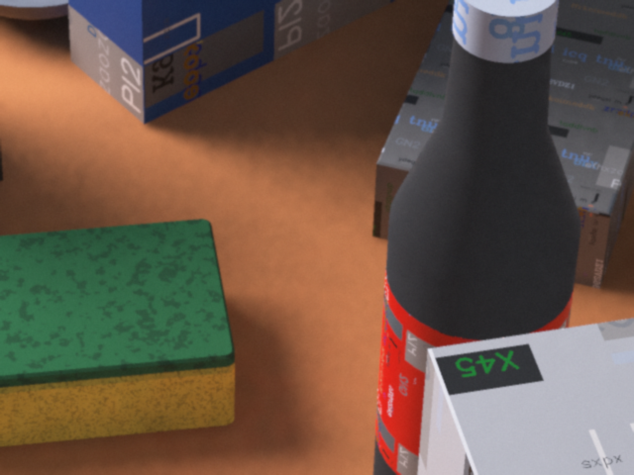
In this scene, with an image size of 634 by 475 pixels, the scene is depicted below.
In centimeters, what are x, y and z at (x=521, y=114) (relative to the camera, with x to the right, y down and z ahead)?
(6.0, -3.6, 77.0)

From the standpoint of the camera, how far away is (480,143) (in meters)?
0.78

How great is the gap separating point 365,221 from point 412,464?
179 mm

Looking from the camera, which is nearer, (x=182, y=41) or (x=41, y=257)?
(x=41, y=257)

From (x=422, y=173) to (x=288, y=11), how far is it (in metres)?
0.29

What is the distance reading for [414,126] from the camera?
1.00 metres

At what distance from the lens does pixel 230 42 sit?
1.06m

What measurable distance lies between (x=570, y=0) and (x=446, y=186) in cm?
29.2

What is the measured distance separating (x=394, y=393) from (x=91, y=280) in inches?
5.63

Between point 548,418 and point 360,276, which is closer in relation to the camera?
point 548,418

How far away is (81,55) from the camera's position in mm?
1075

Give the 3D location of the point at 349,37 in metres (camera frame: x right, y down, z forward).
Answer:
(0.014, -0.084, 1.103)

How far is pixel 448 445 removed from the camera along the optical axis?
0.73 metres

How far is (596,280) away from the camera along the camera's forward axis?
99.2 cm

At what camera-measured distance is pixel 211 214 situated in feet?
3.35

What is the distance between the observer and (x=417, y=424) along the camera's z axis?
0.85 metres

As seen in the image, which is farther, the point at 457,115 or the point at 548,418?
the point at 457,115
